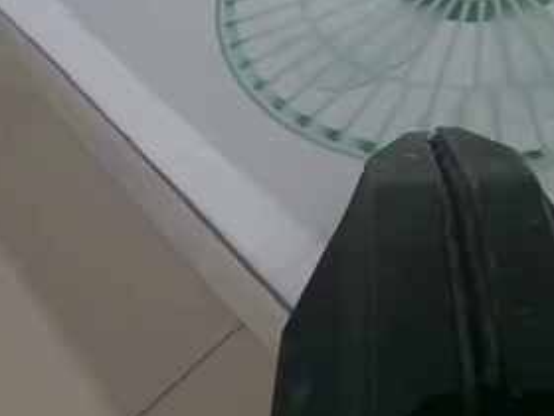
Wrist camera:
How long would a straight line from the surface at (305, 42) to the surface at (287, 155) be?
A. 5.3 centimetres B. 2.7 centimetres
B

What is the depth value of the surface at (507, 131)?
A. 2.8 centimetres B. 5.8 centimetres C. 25.1 centimetres D. 12.1 centimetres
D

camera to the surface at (396, 304) longer than camera to the surface at (305, 42)?
A. No B. Yes
A

How far would I have to move to get from the surface at (396, 304) to the surface at (163, 169) in a straight line?
A. 8.1 centimetres B. 5.7 centimetres C. 4.1 centimetres
A

how far away is the surface at (297, 66) from the surface at (507, 131)
A. 4.1 centimetres B. 2.9 centimetres
A

